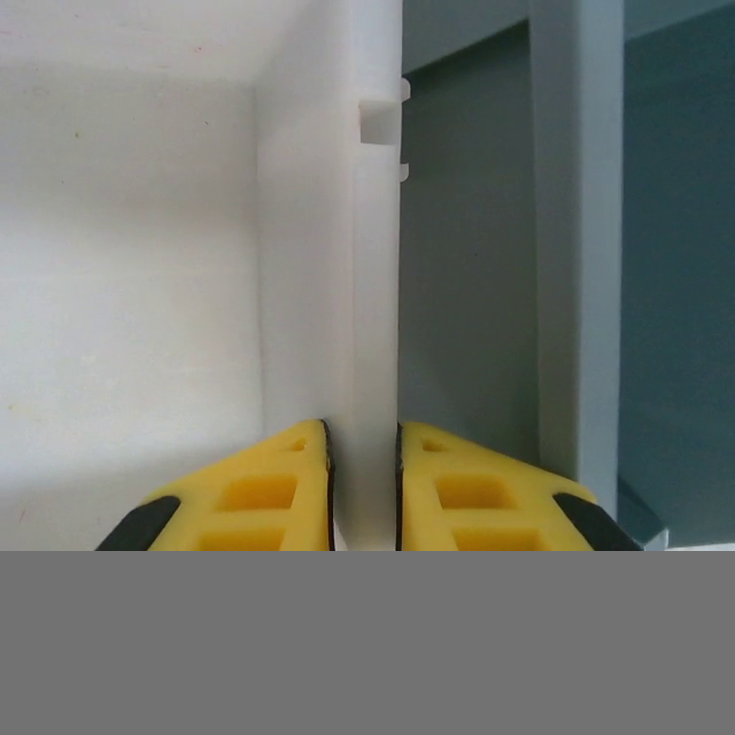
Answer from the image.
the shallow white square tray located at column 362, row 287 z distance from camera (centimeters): 7.7
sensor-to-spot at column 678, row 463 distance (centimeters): 19.0
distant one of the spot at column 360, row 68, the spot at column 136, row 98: spot at column 136, row 98
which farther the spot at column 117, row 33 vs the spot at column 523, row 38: spot at column 117, row 33
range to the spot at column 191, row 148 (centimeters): 13.0
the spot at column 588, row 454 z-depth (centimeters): 6.7
